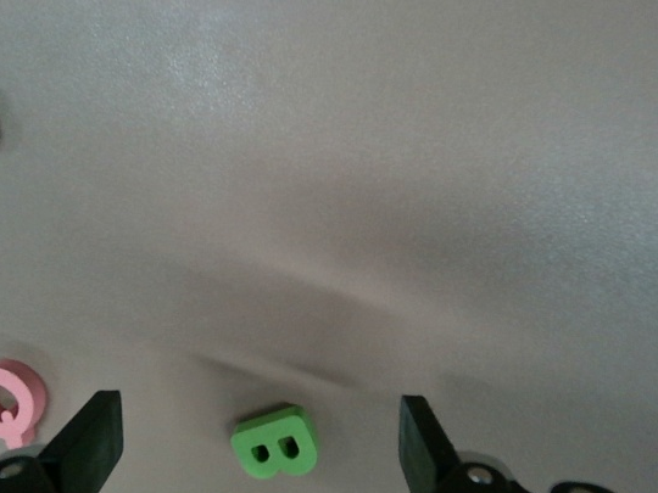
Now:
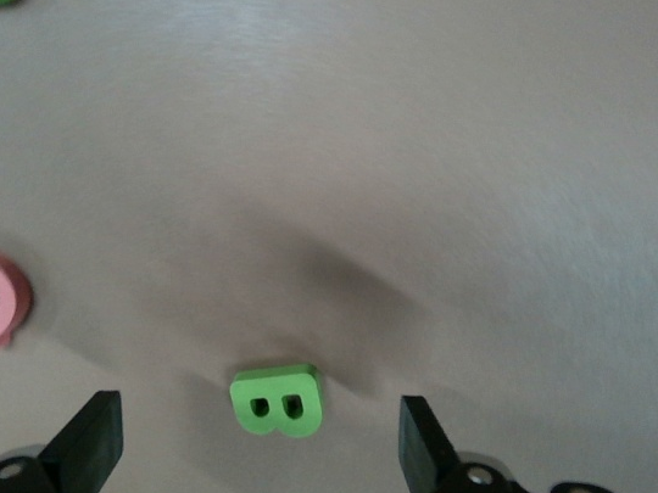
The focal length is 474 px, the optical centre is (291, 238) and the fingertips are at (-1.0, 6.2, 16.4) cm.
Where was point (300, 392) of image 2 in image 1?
[293, 433]
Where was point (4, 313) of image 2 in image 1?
[24, 411]
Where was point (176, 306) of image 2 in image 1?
[172, 376]
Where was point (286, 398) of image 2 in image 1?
[283, 441]
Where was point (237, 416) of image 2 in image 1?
[242, 466]
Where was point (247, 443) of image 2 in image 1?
[258, 489]
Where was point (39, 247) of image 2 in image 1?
[46, 348]
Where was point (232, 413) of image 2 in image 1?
[236, 464]
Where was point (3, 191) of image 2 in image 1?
[7, 306]
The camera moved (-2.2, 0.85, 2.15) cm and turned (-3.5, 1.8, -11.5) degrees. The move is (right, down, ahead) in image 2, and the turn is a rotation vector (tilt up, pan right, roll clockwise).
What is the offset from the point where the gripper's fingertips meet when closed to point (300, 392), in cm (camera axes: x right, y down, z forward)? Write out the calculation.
In image 1: (293, 433)
Lens distortion: small
Without the rotation = (293, 433) rotated by (3.5, -1.8, 11.5) degrees = (243, 396)
Shift in x = 243 − 300 = -57 px
Pixels from centre = 243 − 291 = -48 px
Depth = (focal length × move right − pixels from centre × move ahead) ÷ shift = (474 × (-2.2) − (-48) × 2.15) ÷ (-57) = (-1042.8 − (-103.2)) ÷ (-57) = -939.6 ÷ (-57) = 16.5 cm
Right of the camera = (x − centre x) × depth ÷ focal length = (300 − 291) × 16.5 ÷ 474 = 0.3 cm
Down from the camera = (y − centre y) × depth ÷ focal length = (392 − 238) × 16.5 ÷ 474 = 5.4 cm
From the fingertips = (right, down, depth) − fingertips = (0.3, 5.4, 16.5) − (-1.0, 6.2, 16.4) = (1.3, -0.8, 0.1) cm
Between the fingers? yes
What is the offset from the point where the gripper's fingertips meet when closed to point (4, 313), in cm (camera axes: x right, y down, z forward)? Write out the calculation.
In image 1: (24, 411)
Lens distortion: small
Without the rotation = (24, 411) rotated by (3.5, -1.8, 11.5) degrees = (-18, 324)
Shift in x = -18 − 4 = -22 px
Pixels from centre = -18 − 291 = -309 px
Depth = (focal length × move right − pixels from centre × move ahead) ÷ shift = (474 × (-2.2) − (-309) × 2.15) ÷ (-22) = (-1042.8 − (-664.35)) ÷ (-22) = -378.45 ÷ (-22) = 17.2 cm
Right of the camera = (x − centre x) × depth ÷ focal length = (4 − 291) × 17.2 ÷ 474 = -10.4 cm
Down from the camera = (y − centre y) × depth ÷ focal length = (313 − 238) × 17.2 ÷ 474 = 2.7 cm
From the fingertips = (right, down, depth) − fingertips = (-10.4, 2.7, 17.2) − (-1.0, 6.2, 16.4) = (-9.4, -3.5, 0.8) cm
Between the fingers? no
